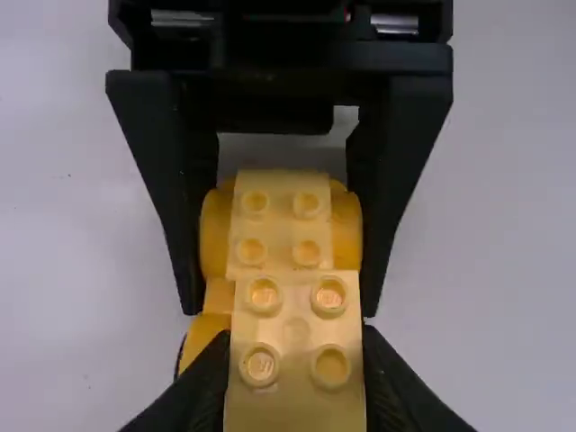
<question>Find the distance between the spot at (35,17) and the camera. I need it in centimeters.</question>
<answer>21.7 centimetres.</answer>
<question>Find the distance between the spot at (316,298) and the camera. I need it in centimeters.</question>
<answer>8.7 centimetres.</answer>
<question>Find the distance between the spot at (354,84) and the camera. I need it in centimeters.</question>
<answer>10.3 centimetres.</answer>
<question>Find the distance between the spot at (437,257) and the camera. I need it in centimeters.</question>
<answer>15.0 centimetres.</answer>
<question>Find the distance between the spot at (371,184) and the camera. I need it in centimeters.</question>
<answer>10.9 centimetres.</answer>
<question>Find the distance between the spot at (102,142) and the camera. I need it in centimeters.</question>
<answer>17.4 centimetres.</answer>
